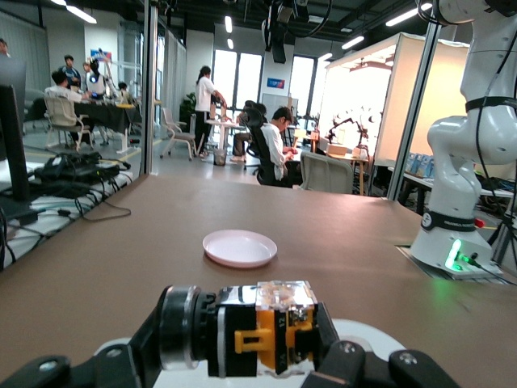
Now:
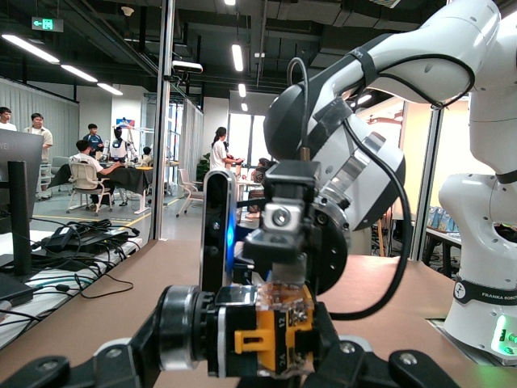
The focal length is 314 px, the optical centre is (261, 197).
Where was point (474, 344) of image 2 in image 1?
[432, 263]
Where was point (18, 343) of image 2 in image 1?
[35, 253]
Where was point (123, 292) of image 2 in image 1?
[123, 217]
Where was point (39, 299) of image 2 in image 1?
[43, 220]
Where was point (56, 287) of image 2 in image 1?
[57, 211]
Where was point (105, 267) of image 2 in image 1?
[101, 196]
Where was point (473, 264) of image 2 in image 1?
[440, 197]
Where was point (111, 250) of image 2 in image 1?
[105, 182]
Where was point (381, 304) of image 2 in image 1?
moved
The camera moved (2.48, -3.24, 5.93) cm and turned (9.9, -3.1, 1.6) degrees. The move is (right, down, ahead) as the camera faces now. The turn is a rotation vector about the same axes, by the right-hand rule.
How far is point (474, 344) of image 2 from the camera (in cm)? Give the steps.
In image 1: (432, 263)
Lens distortion: small
Corrected for the turn = (432, 263) rotated by (-9.9, 3.1, -1.6) degrees = (468, 320)
Shift in y = 320 − 344 = -24 px
Pixels from centre = 320 − 197 = 123 px
Depth = (focal length × move down − pixels from centre × move ahead) ÷ shift = (314 × (-3.24) − 123 × 5.93) ÷ (-24) = (-1017.36 − 729.39) ÷ (-24) = -1746.75 ÷ (-24) = 72.8 cm
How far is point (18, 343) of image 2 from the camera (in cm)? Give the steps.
In image 1: (35, 253)
Lens distortion: small
Corrected for the turn = (35, 253) rotated by (-9.9, 3.1, -1.6) degrees = (52, 314)
Shift in x = 52 − 18 = 34 px
Pixels from centre = 52 − 261 = -209 px
Depth = (focal length × move right − pixels from centre × move ahead) ÷ shift = (314 × 2.48 − (-209) × 5.93) ÷ 34 = (778.72 − (-1239.37)) ÷ 34 = 2018.09 ÷ 34 = 59.4 cm
